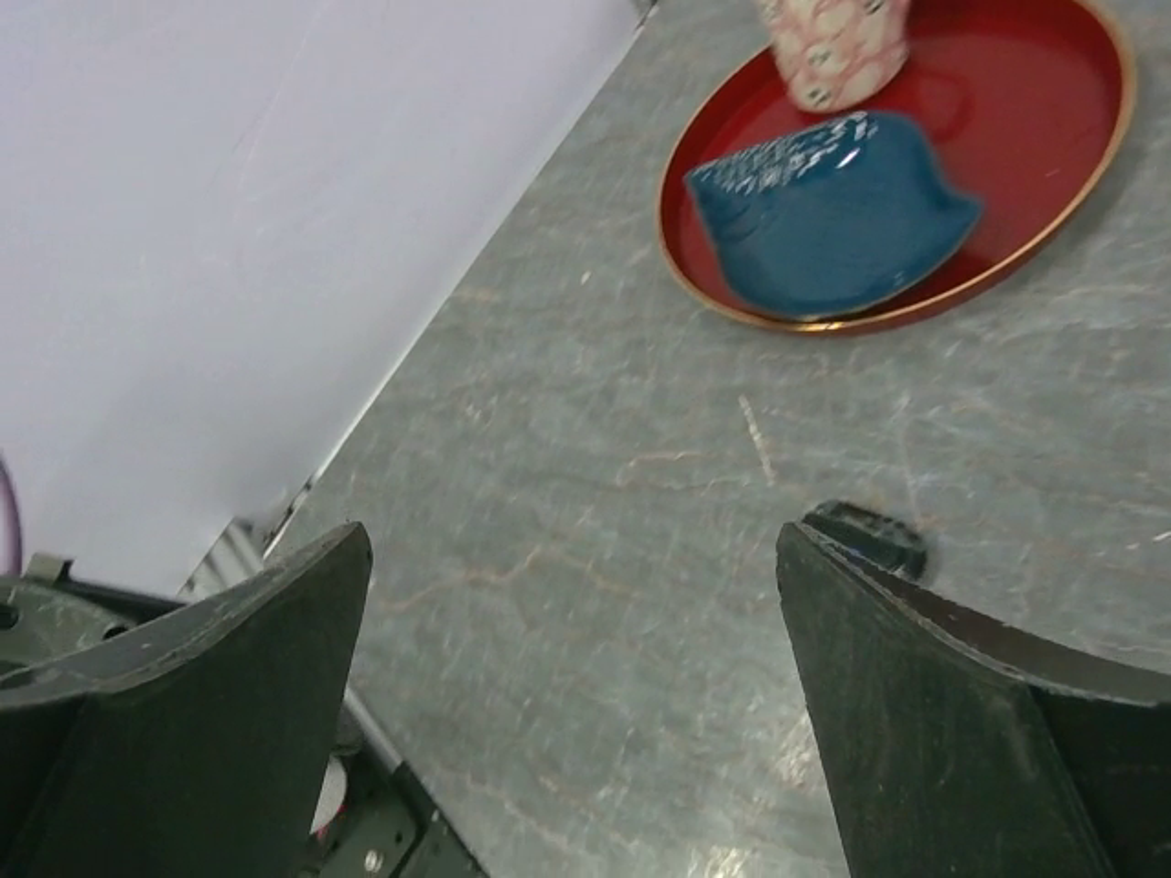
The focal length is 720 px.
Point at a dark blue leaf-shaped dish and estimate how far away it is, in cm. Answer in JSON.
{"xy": [835, 214], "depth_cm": 47.3}
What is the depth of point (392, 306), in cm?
75.2
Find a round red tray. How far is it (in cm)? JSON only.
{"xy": [1018, 86], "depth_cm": 46.8}
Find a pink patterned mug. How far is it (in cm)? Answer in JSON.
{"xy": [838, 50], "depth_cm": 48.6}
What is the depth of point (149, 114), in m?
0.553
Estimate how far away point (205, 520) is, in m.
0.711
